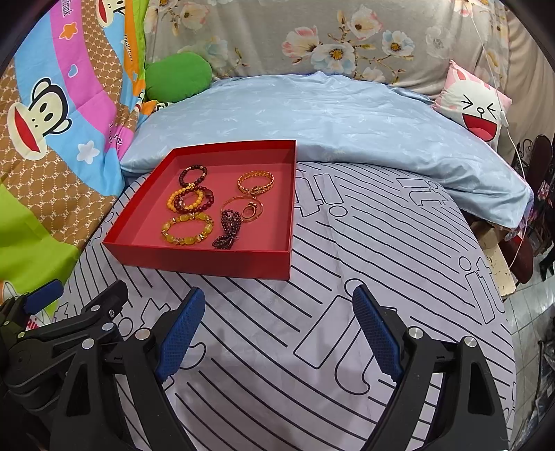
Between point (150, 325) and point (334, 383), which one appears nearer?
point (334, 383)

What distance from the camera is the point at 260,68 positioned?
2.728ft

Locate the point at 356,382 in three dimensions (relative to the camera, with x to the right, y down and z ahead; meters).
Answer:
(0.068, 0.131, 0.146)

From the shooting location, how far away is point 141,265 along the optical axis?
9.18 inches

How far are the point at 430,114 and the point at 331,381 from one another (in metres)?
0.939

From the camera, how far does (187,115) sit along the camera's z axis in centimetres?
54.3

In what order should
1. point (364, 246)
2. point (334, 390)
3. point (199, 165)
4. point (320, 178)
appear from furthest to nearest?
point (199, 165)
point (320, 178)
point (364, 246)
point (334, 390)

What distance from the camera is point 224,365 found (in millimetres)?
164

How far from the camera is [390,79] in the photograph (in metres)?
0.779

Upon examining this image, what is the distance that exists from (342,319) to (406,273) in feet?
0.317

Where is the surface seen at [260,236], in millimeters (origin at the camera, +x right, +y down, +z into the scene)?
(-22, 3, 263)

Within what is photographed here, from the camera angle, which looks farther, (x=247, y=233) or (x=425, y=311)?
(x=247, y=233)

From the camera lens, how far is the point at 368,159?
13.99 inches

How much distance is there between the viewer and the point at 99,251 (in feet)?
0.845

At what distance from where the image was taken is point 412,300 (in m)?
0.191

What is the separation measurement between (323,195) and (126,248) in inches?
10.86

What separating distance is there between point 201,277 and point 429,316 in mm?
256

